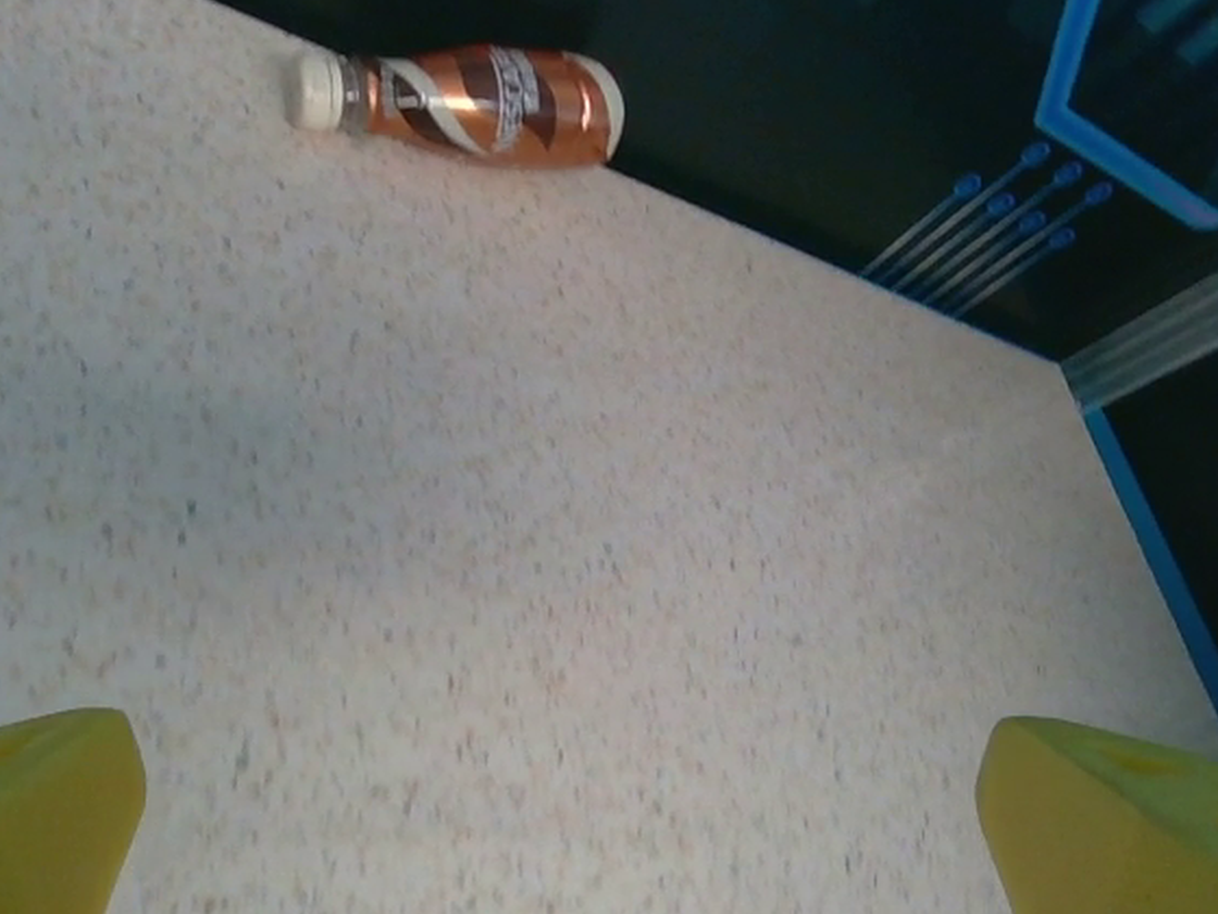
One person says the white cap seen at (316, 77) is left of the bottle seen at (542, 109) in the camera view; another says right. Which word did the correct person use: left or right? Answer in JSON.
=> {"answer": "left"}
When the white cap seen at (316, 77) is dragged toward the photo's centre, which side of it leads, left or right? Answer in JSON.
=> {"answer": "right"}
